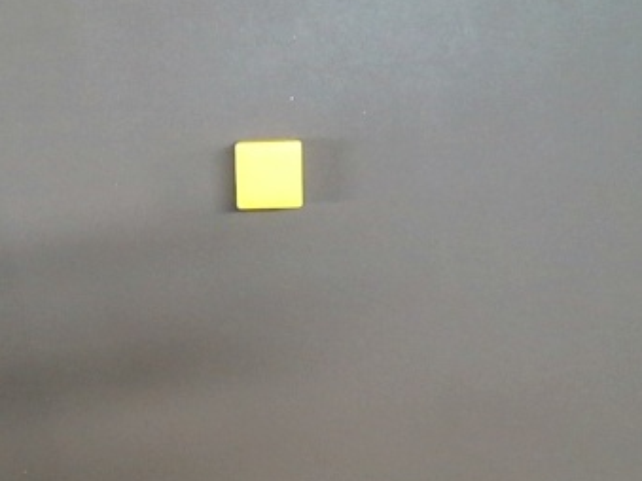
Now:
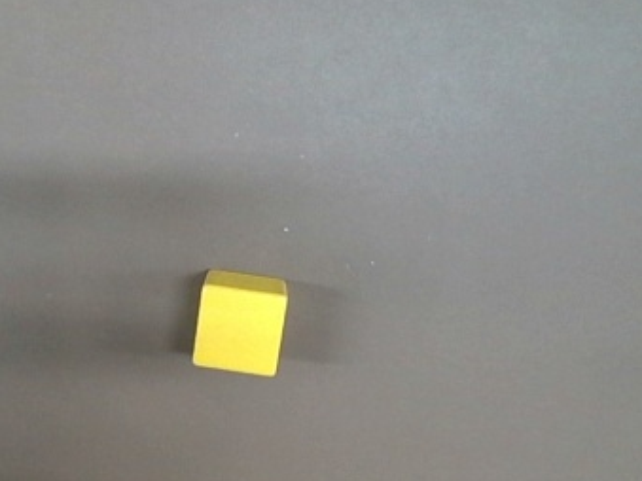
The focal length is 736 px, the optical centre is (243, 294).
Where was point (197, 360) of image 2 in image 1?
[239, 205]
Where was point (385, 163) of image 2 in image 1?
[360, 30]
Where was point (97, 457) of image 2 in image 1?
[174, 312]
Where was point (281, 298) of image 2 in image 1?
[297, 148]
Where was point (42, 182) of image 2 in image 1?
[97, 96]
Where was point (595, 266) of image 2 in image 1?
[542, 82]
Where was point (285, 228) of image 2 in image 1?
[291, 97]
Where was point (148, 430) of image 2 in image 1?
[211, 282]
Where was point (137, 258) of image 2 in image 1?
[180, 143]
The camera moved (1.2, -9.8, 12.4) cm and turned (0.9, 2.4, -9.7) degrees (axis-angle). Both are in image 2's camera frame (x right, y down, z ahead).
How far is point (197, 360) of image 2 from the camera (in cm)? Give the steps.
Same point in image 1: (239, 205)
Lens distortion: small
Without the rotation = (239, 205) rotated by (-0.9, -2.4, 9.7) degrees = (222, 215)
Parallax in y = 215 - 360 = -145 px
Pixels from centre = 215 - 294 = -79 px
Depth = (focal length × move down - pixels from centre × move ahead) / parallax = (736 × (-9.8) - (-79) × 12.4) / (-145) = (-7212.8 - (-979.6)) / (-145) = -6233.2 / (-145) = 43.0 cm
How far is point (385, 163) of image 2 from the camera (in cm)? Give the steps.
Same point in image 1: (360, 30)
Lens distortion: small
Without the rotation = (360, 30) rotated by (-0.9, -2.4, 9.7) degrees = (369, 65)
Parallax in y = 65 - 163 = -98 px
Pixels from centre = 65 - 294 = -229 px
Depth = (focal length × move down - pixels from centre × move ahead) / parallax = (736 × (-9.8) - (-229) × 12.4) / (-98) = (-7212.8 - (-2839.6)) / (-98) = -4373.2 / (-98) = 44.6 cm
